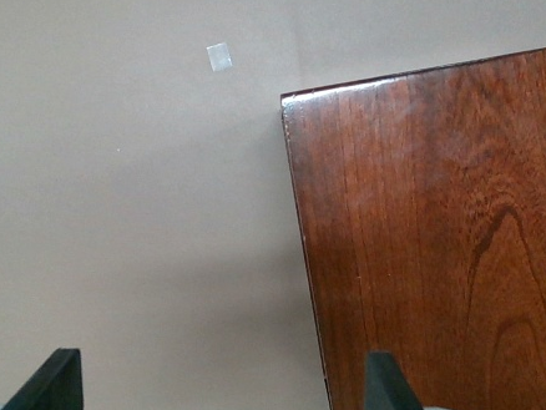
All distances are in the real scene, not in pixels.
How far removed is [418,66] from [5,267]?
568 millimetres

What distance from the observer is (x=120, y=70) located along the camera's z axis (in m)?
0.57

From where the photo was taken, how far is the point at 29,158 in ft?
1.92

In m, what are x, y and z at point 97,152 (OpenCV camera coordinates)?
(-0.216, -0.065, 0.583)

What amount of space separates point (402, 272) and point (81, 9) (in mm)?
474

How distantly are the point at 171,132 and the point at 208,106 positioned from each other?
0.182ft

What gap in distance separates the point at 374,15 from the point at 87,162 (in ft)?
1.27

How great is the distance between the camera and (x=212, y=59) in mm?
569

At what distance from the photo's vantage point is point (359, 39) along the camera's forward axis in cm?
56.5

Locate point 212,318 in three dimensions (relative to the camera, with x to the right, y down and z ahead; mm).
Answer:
(-77, 142, 609)

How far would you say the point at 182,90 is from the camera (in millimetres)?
574

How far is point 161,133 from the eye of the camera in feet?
1.90

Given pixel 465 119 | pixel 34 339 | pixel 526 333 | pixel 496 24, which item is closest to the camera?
pixel 465 119

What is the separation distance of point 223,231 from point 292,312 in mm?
132

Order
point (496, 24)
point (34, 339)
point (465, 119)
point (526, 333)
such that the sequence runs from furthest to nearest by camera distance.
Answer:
point (34, 339), point (496, 24), point (526, 333), point (465, 119)

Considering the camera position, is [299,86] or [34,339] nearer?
[299,86]

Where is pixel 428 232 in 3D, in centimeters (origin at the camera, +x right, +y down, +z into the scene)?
(11.8, 2.1, 37.7)

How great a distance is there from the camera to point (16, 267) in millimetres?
602

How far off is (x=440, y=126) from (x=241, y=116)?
0.27 m

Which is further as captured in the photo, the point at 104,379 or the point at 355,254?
the point at 104,379

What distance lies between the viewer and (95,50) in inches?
22.33

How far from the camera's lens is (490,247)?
0.38 m

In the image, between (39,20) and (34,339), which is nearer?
(39,20)
